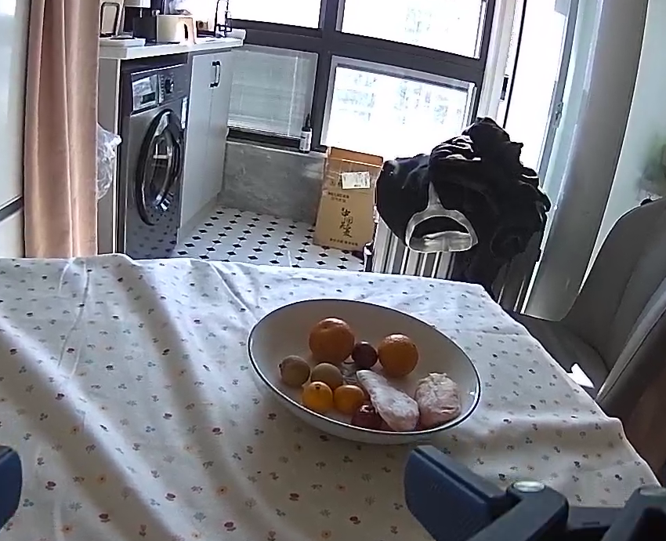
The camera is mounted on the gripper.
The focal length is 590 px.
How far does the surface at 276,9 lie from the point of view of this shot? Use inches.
111.8 in
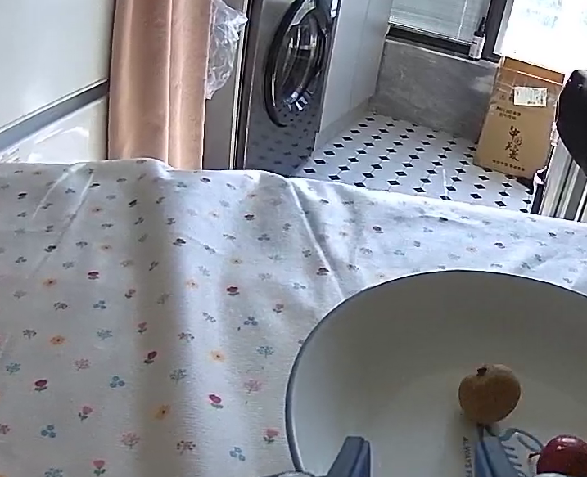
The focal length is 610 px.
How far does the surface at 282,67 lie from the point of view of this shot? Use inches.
69.2 in
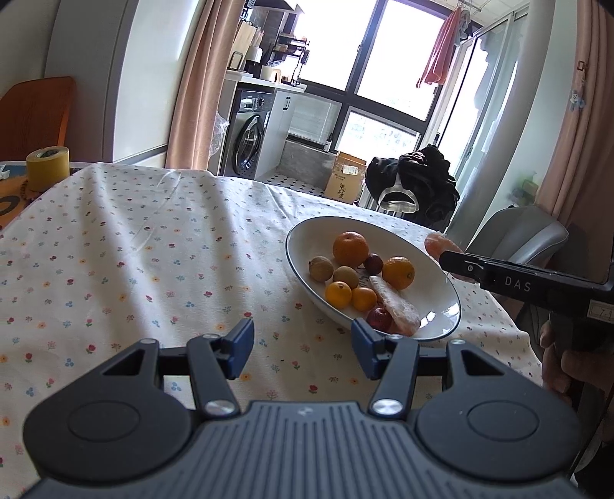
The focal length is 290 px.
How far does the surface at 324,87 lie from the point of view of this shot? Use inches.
95.6 in
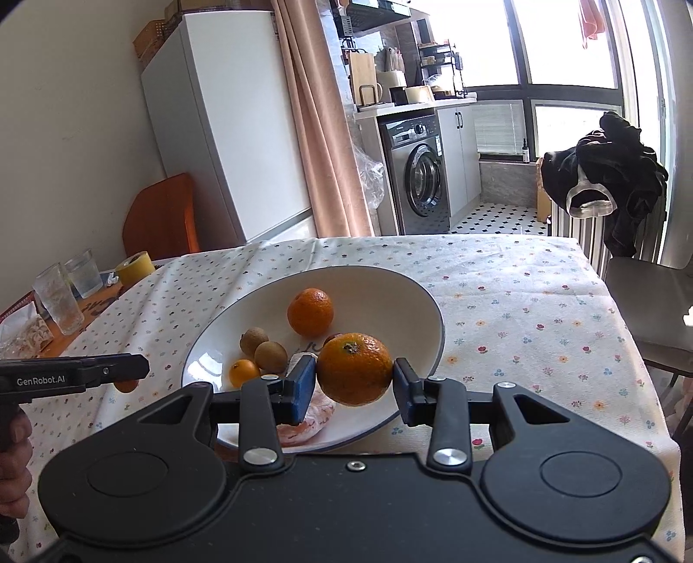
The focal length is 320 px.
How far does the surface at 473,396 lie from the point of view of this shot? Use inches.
3.5 in
